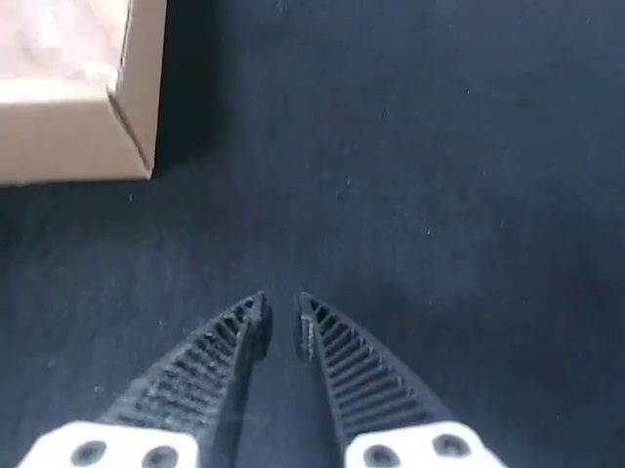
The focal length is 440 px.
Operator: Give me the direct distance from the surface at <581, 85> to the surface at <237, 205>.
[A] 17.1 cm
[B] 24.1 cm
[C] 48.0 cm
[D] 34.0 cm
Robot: A
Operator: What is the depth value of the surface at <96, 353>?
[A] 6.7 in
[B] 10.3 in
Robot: A
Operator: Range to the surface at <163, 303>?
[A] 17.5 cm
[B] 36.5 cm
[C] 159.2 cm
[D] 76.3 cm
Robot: A
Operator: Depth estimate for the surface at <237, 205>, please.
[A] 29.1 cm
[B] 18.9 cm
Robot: B
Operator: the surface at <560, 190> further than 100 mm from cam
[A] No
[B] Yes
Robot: B
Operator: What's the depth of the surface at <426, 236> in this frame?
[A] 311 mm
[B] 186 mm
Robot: B
